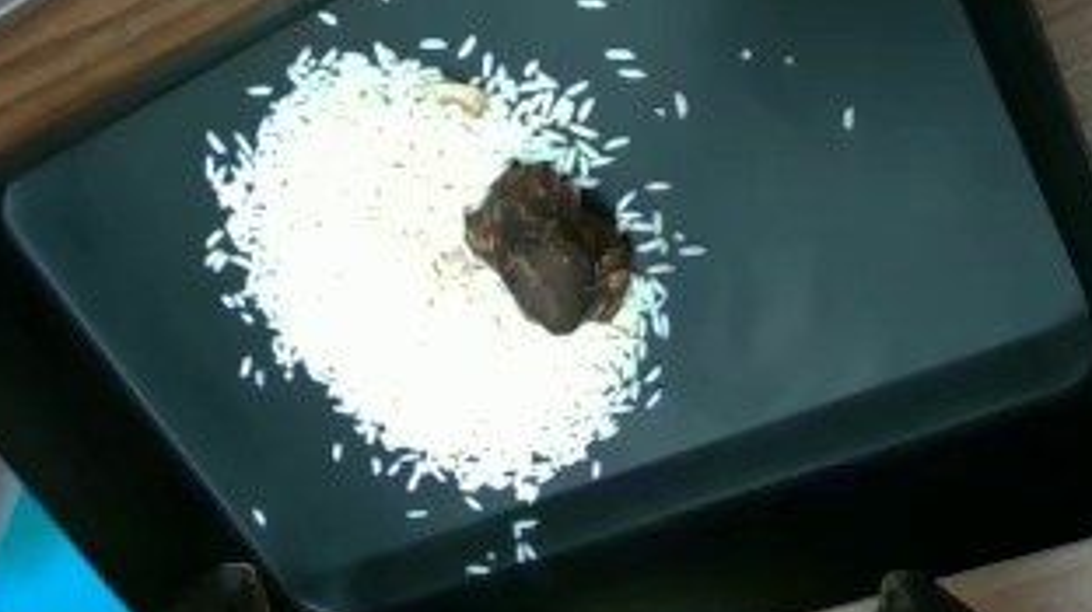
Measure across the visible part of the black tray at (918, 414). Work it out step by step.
Physical span: about 27.4 cm
Opposite edges: (33, 481), (1055, 77)
Apparent span = sqrt((1055 - 33)^2 + (481 - 77)^2) = 1099 px
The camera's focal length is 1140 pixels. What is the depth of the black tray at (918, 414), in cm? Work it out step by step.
Distance = focal length * physical span / apparent span = 1140 * 27.4 / 1099 = 28.4 cm
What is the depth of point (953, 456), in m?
0.29
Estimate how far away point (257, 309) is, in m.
0.31
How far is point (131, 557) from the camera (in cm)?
31.6
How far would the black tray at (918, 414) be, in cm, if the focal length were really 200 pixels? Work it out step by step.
Distance = focal length * physical span / apparent span = 200 * 27.4 / 1099 = 5.0 cm
